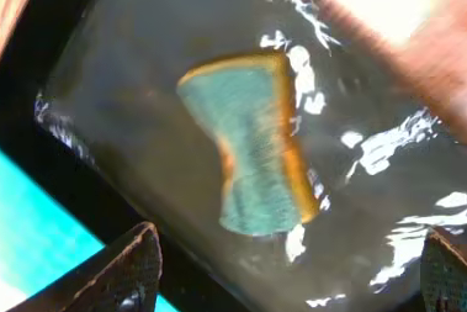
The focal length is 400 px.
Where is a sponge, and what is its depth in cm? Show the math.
Position in the image: (249, 143)
Endpoints: (229, 59), (264, 234)
Size in the image = sqrt((264 - 229)^2 + (234 - 59)^2) = 178 px
Actual size ≈ 9.8 cm
Distance = focal length * actual size / size in the image = 400 * 9.8 / 178 = 22.0 cm
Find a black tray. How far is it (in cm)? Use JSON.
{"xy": [121, 41], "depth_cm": 23.5}
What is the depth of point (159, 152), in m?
0.251
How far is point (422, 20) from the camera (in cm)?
19.6
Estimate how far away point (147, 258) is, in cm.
8.8
